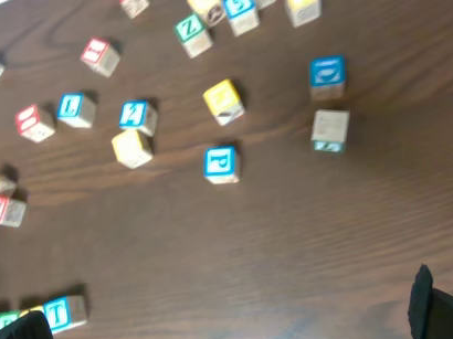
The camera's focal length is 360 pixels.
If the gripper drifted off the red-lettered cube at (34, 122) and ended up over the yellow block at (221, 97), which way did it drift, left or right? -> Right
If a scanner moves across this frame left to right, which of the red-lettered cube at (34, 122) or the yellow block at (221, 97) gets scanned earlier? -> The red-lettered cube
